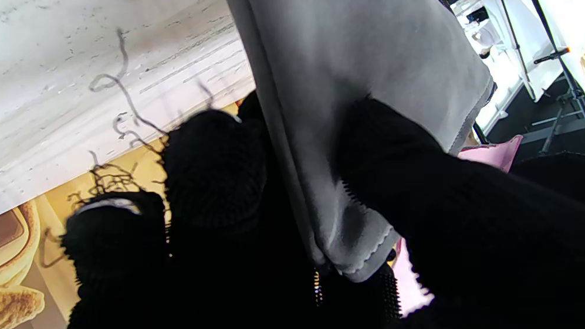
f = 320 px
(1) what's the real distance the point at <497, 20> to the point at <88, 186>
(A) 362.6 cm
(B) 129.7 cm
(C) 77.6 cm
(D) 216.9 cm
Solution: A
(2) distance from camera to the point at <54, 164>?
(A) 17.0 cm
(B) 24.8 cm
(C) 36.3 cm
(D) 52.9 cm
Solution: C
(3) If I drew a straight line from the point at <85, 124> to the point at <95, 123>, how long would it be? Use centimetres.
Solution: 1.5 cm
